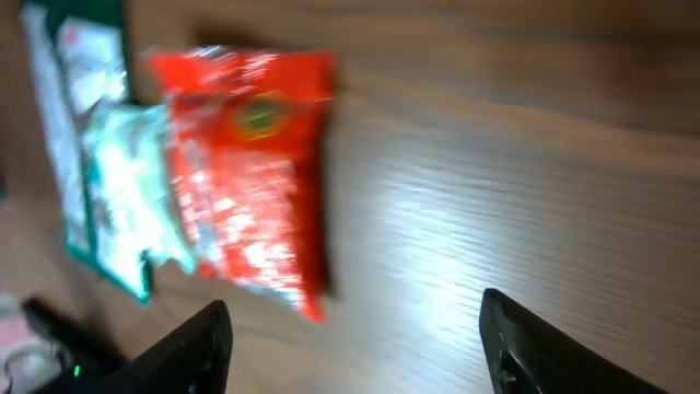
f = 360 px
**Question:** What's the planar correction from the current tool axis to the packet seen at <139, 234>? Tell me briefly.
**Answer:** Shift 6.9 in left and 3.3 in down.

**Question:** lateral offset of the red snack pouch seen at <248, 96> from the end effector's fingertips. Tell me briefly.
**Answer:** Should be 2.2 in left.

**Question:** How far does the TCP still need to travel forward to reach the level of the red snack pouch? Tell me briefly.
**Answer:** About 5.1 in, forward only.

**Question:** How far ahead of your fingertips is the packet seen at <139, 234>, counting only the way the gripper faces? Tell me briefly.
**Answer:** Estimated 7.2 in.

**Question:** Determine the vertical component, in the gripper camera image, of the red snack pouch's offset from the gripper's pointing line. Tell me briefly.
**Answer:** 1.5 in up relative to the gripper axis.

